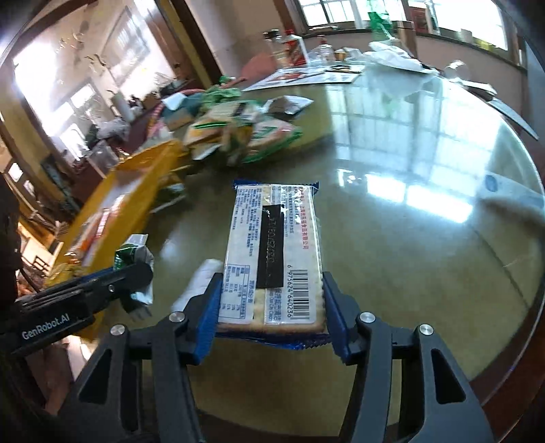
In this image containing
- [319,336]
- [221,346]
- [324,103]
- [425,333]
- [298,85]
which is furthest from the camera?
[298,85]

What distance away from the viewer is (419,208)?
0.525 ft

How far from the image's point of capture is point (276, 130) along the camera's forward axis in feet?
0.783

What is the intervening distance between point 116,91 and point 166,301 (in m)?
1.636

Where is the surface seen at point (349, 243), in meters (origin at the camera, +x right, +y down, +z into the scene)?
(0.067, 0.015, 0.168)

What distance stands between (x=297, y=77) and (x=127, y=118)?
50.12 inches

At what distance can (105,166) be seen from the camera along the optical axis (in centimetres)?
48.3

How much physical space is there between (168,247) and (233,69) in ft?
6.589

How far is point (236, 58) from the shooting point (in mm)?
1473

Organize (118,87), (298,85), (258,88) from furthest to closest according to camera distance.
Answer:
1. (118,87)
2. (258,88)
3. (298,85)

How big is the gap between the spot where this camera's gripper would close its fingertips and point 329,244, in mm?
70

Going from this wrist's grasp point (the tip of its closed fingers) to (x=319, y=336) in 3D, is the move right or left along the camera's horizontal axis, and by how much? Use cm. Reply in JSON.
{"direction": "right", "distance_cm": 2.3}

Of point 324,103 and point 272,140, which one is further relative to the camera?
point 324,103

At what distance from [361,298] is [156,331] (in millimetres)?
134

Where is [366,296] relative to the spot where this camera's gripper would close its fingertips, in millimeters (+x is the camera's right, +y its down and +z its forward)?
(70, 17, 8)

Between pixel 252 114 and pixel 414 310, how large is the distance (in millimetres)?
292

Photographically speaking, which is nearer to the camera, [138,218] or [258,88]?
[138,218]

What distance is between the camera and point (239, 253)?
0.383 ft

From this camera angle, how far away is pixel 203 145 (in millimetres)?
249

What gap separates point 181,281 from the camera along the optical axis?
0.665 ft

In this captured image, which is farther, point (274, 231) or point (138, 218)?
point (138, 218)

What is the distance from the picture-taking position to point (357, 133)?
0.246 meters

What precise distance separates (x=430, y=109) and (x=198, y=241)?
1.348ft

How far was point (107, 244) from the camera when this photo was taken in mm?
180

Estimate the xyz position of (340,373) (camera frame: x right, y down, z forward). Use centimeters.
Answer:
(4.8, 10.1, 11.1)

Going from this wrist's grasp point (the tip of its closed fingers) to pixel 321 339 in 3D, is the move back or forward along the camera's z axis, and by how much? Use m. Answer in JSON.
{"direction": "back", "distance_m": 0.040}

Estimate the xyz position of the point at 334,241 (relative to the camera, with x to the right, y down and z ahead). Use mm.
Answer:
(55, 14, 175)
